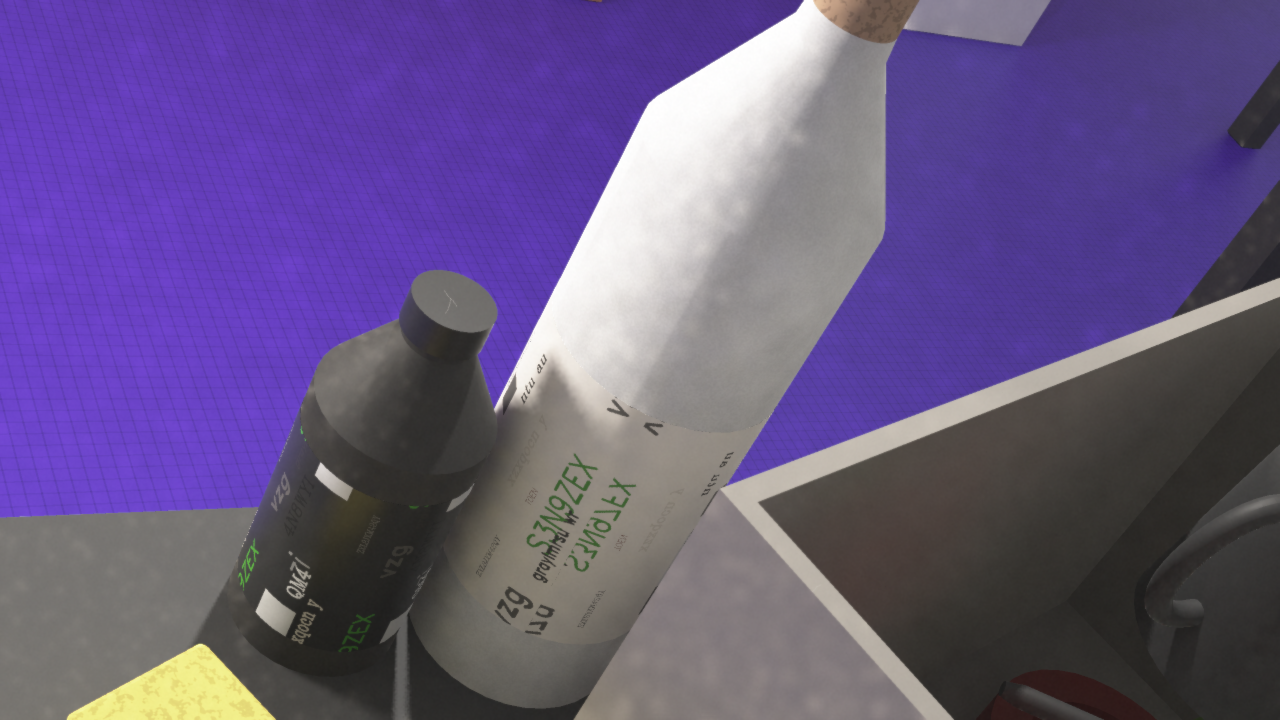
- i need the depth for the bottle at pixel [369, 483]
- The z-distance from the camera to the bottle at pixel [369, 483] is 60 centimeters.
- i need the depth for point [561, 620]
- The z-distance from the camera to point [561, 620] is 66 centimeters.
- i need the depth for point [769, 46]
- The z-distance from the camera to point [769, 46] is 56 centimeters.
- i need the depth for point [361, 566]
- The z-distance from the camera to point [361, 566] is 63 centimeters.
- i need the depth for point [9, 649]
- The z-distance from the camera to point [9, 649] is 62 centimeters.
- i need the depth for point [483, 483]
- The z-distance from the camera to point [483, 483] is 66 centimeters.
